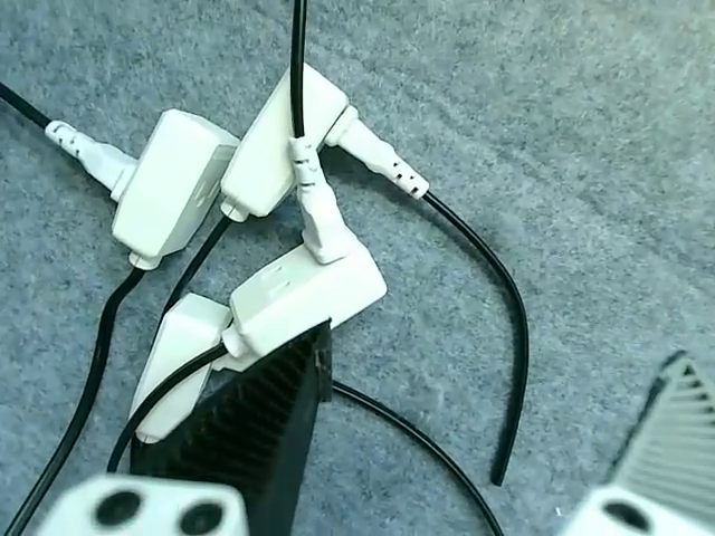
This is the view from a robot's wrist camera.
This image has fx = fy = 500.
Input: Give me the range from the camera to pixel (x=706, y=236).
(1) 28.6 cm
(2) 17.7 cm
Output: 2
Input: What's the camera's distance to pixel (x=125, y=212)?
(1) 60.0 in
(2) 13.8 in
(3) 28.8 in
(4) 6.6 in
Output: 4
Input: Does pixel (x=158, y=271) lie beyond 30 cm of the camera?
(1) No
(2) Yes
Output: 1
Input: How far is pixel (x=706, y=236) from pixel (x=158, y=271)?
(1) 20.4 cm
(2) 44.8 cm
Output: 1
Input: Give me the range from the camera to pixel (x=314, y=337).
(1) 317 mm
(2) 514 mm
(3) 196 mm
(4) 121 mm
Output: 4
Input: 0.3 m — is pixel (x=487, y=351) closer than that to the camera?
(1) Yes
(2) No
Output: 1
